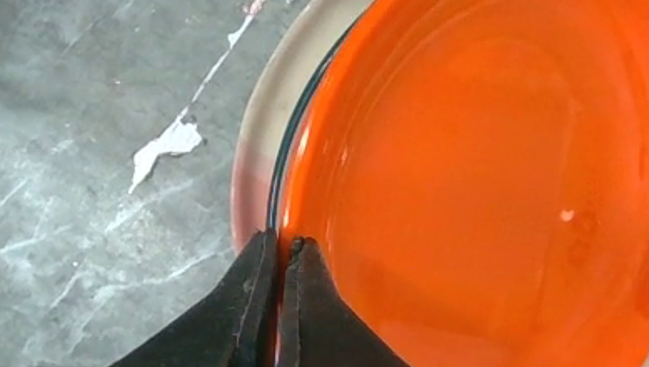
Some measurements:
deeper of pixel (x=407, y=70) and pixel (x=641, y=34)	pixel (x=641, y=34)
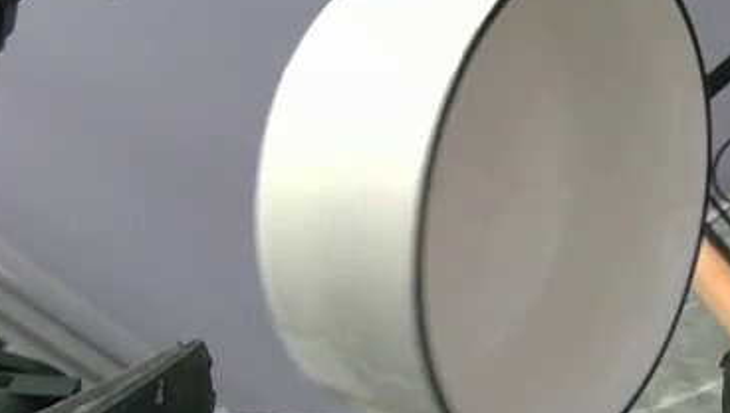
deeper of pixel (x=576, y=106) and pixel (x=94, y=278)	pixel (x=94, y=278)
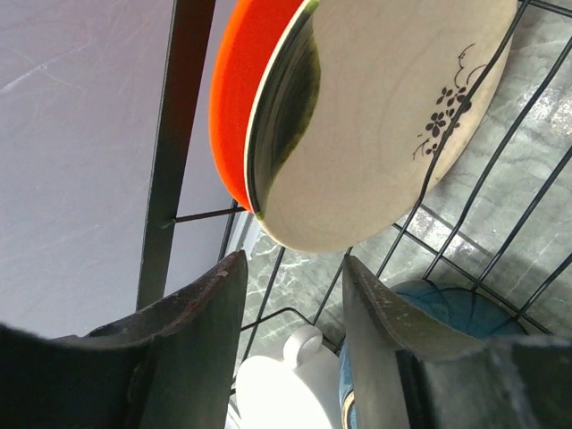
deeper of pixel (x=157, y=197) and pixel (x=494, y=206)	pixel (x=494, y=206)
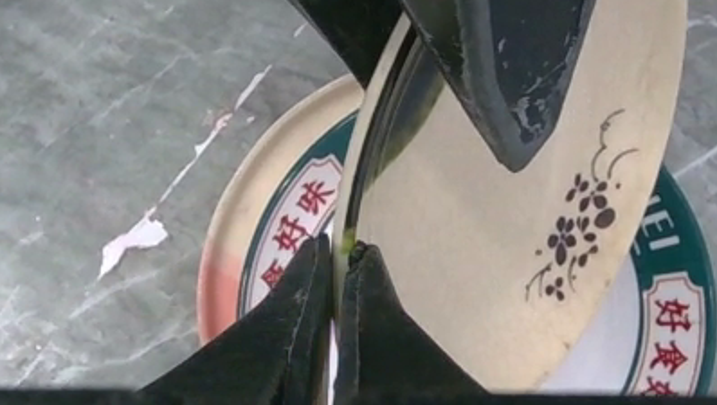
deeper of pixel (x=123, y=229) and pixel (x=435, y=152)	pixel (x=123, y=229)
